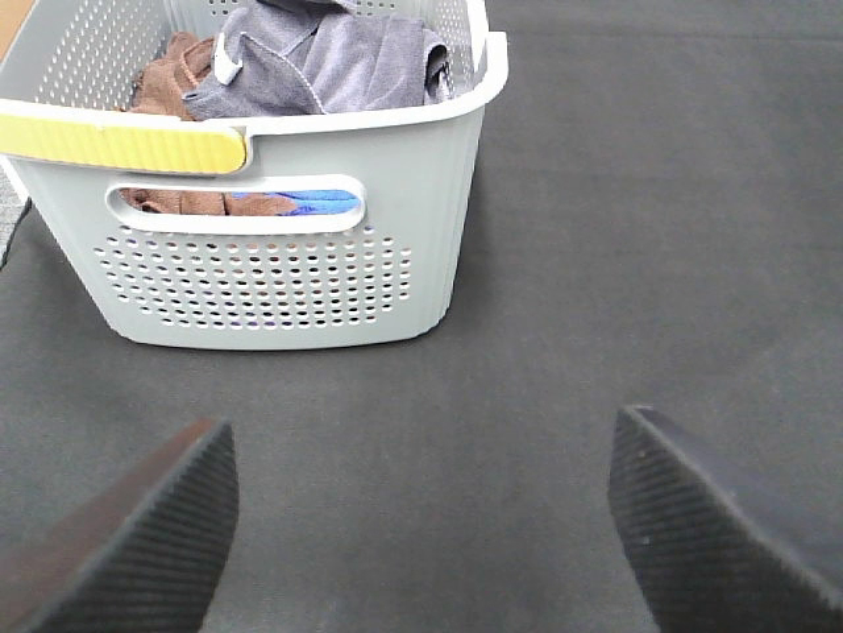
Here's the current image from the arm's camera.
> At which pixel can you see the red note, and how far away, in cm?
I can't tell, because I don't see any red note.
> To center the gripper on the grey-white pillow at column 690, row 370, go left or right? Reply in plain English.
No grey-white pillow in view, so I can't say.
